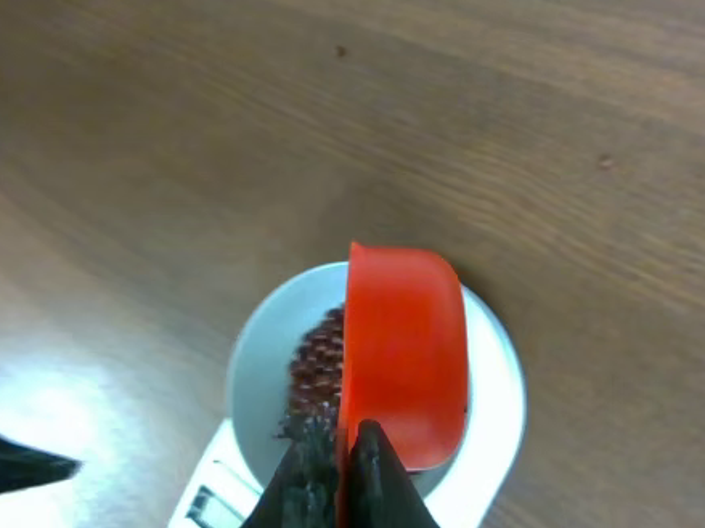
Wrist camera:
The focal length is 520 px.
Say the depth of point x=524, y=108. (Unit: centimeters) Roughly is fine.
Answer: 34cm
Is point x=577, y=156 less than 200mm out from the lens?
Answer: nope
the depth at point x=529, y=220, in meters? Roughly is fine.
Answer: 0.32m
